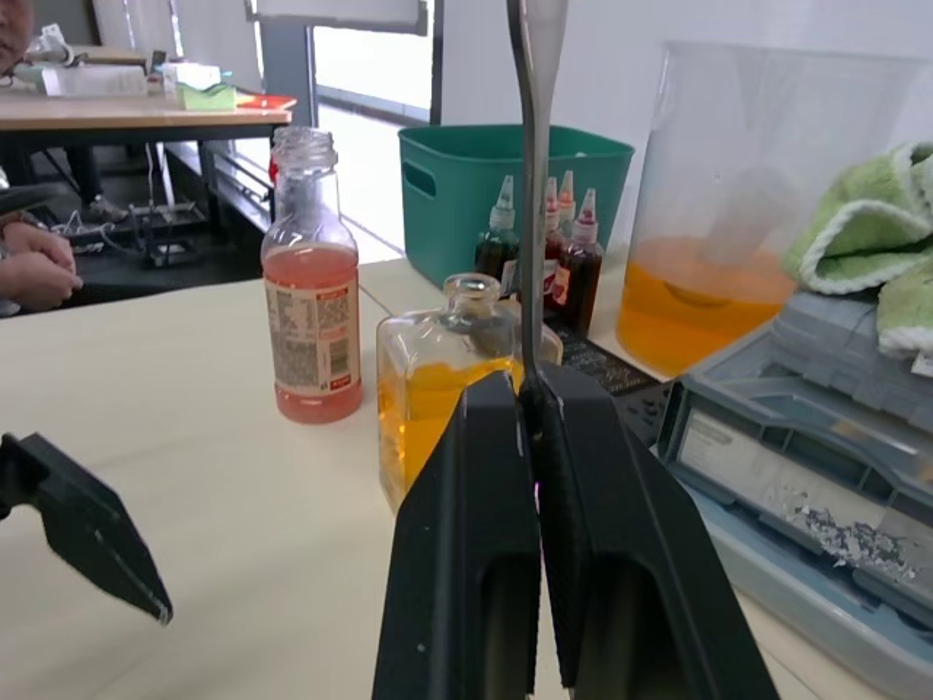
**If this picture were rotated 180 degrees, would the white cap @ 503,212 end up to the right or left of the juice bottle @ 309,248?**
left

**In a left-right flipped copy of this picture, which side would the juice bottle @ 309,248 be on relative to the white cap @ 503,212, right or left?**
right

